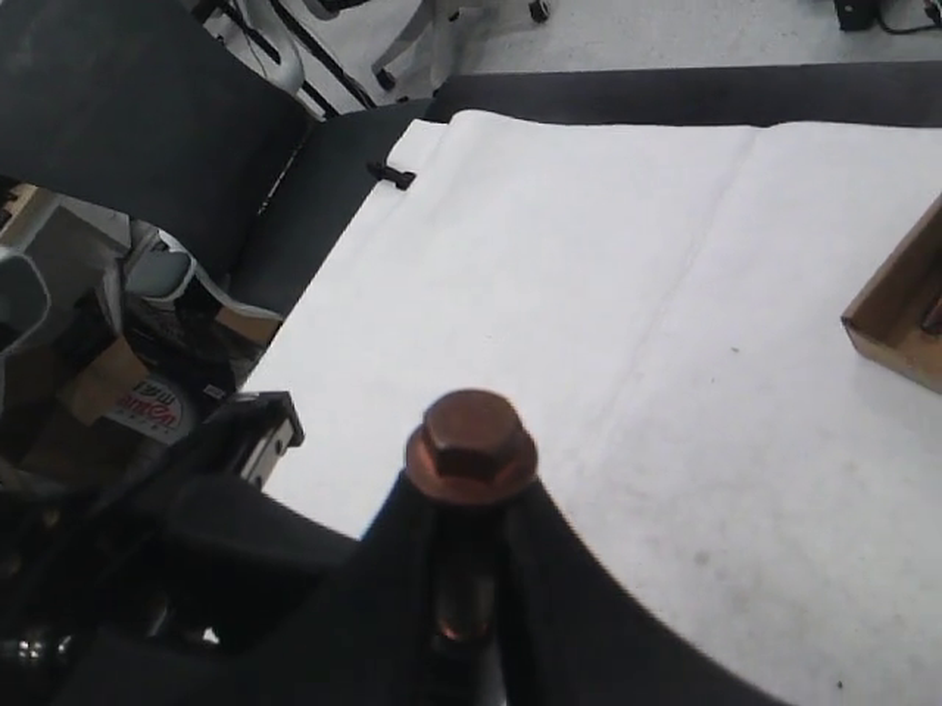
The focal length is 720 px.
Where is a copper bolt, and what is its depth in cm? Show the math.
Position in the image: (473, 452)
Opposite edges: (406, 447), (535, 447)
Span in pixels = 535 - 406 = 129 px
Physical span: about 1.9 cm
Distance = focal length * physical span / span in pixels = 720 * 1.9 / 129 = 10.6 cm
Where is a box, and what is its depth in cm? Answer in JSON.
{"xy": [885, 316], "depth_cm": 40.1}
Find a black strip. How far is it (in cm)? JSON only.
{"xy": [318, 52], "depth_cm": 203.4}
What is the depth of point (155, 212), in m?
1.43
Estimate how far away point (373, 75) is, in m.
2.50
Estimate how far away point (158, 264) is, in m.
1.19
